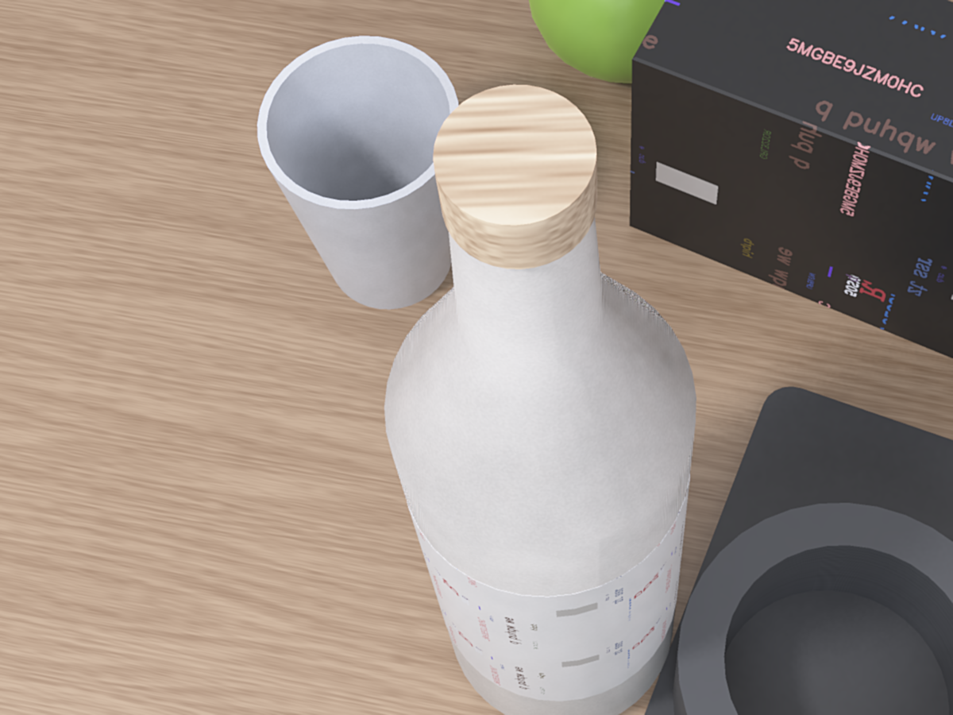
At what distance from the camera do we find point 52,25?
0.71m

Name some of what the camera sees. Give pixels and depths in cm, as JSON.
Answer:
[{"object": "cup", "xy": [364, 150], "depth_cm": 63.2}]

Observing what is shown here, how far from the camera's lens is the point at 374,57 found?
0.59 metres

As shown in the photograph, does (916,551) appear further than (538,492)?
Yes

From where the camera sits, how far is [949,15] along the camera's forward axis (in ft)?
1.80

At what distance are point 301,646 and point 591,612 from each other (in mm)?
167

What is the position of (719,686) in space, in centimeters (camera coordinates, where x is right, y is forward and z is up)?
(7.4, 52.7, -10.0)

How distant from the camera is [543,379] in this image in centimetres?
36.8

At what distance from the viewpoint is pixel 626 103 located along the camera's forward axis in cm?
67.5

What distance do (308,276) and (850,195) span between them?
0.21 metres

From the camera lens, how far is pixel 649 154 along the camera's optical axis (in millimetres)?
599

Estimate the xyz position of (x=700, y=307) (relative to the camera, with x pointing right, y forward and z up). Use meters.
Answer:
(0.083, 0.636, 0.019)

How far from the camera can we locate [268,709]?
23.00 inches

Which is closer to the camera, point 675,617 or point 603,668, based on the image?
point 603,668

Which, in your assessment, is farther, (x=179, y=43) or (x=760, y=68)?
(x=179, y=43)

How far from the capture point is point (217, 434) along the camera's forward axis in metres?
0.63

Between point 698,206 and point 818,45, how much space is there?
8.5 centimetres

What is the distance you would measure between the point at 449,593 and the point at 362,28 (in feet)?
0.99
